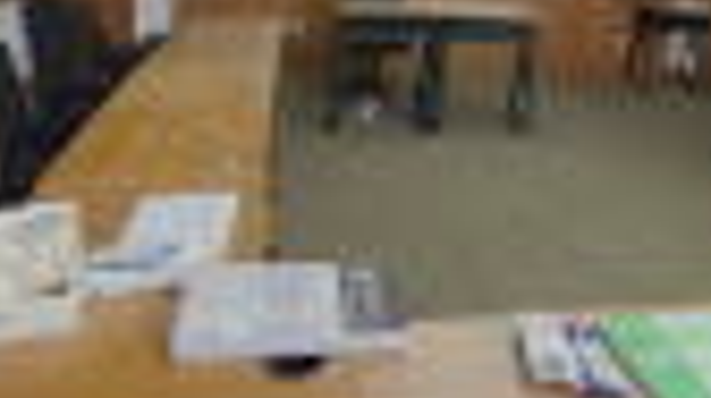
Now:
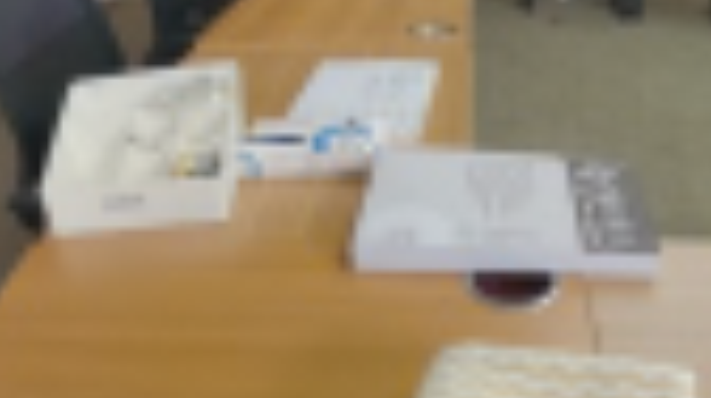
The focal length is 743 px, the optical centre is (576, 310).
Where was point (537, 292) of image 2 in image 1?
[312, 368]
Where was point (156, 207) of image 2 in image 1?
[21, 322]
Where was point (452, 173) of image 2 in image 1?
[247, 282]
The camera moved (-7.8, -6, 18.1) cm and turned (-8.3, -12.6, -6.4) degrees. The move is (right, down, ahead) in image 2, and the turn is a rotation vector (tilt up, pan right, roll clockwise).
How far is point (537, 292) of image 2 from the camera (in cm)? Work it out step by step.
Match in image 1: (312, 368)
Lens distortion: too large to triangulate
Depth ≈ 65.7 cm
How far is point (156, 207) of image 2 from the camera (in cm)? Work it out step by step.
Match in image 1: (21, 322)
Lens distortion: too large to triangulate
Depth ≈ 67.0 cm
